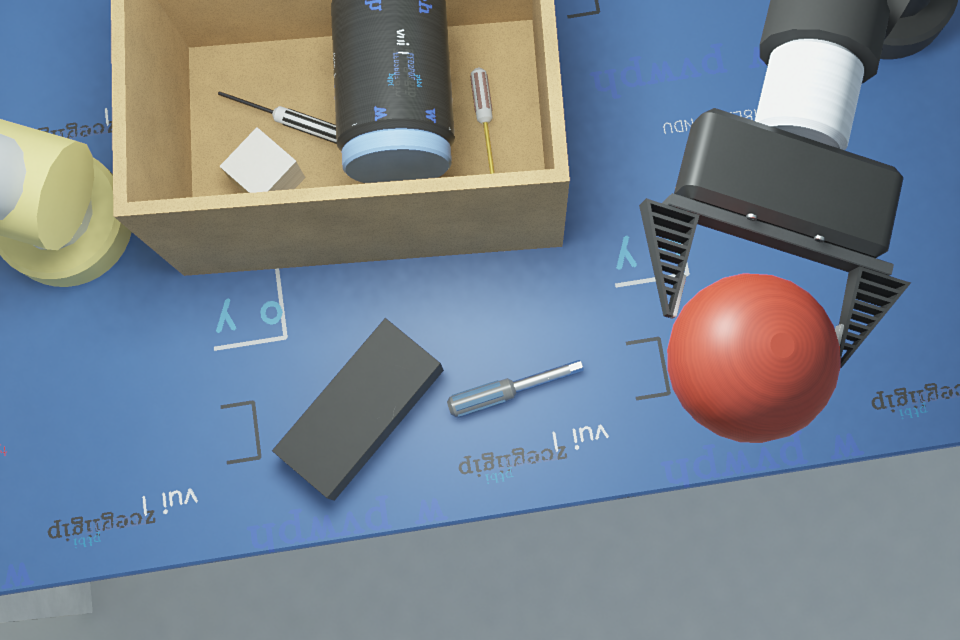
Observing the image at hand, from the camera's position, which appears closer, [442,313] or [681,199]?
[681,199]

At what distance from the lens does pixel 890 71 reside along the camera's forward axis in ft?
3.250

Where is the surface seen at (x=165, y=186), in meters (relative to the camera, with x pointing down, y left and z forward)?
(-0.098, 0.232, 0.912)

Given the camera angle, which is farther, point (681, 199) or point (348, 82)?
point (348, 82)

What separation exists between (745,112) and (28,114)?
0.581 metres

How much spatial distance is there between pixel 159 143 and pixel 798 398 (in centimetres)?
54.8

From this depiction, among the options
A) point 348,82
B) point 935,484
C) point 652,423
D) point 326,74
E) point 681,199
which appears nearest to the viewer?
point 681,199

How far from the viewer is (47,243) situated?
2.841 feet

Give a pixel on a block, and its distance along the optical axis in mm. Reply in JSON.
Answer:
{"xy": [262, 166], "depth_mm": 948}

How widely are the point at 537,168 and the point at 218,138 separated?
258 millimetres

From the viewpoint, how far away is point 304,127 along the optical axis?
0.984 metres

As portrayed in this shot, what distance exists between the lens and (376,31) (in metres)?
0.855

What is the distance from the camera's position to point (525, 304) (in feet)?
3.166

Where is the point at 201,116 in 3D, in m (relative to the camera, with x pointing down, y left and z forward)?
(-0.165, 0.225, 1.002)

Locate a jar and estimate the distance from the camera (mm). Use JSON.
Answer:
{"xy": [392, 89], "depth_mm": 845}

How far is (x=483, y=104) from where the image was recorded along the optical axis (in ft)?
3.219

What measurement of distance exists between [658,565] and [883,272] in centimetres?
125.8

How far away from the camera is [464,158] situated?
987mm

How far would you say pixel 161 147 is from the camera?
909mm
